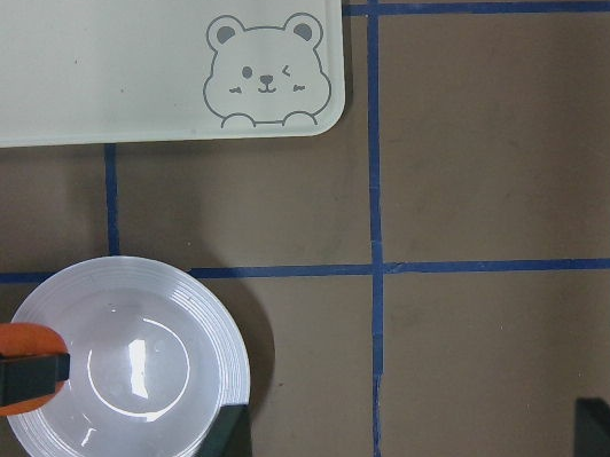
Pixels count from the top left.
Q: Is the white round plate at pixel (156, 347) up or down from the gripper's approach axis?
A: down
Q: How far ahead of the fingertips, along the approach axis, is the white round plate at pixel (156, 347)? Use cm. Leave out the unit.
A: 33.3
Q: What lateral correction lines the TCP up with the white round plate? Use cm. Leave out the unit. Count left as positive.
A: 21.4
